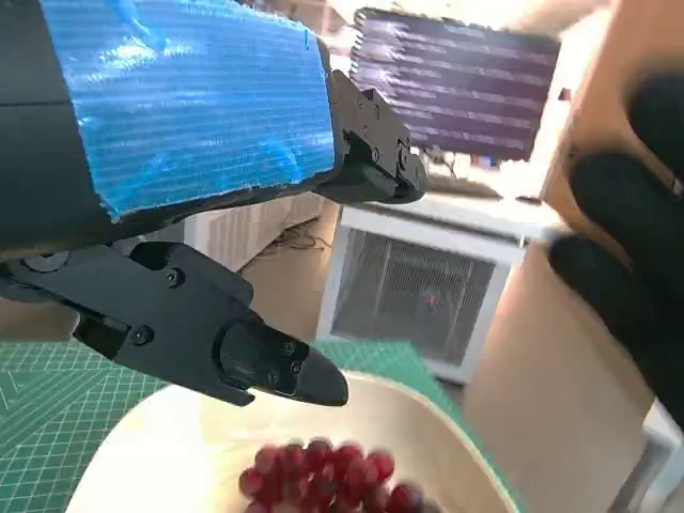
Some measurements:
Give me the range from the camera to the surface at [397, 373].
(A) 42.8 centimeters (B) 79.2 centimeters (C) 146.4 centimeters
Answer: (A)
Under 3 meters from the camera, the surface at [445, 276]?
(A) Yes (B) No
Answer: (A)
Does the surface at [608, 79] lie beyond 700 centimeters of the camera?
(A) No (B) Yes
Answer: (A)
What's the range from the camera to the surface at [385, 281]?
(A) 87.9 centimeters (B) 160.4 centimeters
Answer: (B)
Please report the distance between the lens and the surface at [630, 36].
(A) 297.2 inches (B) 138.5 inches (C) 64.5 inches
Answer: (B)
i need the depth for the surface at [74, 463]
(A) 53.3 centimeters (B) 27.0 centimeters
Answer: (B)
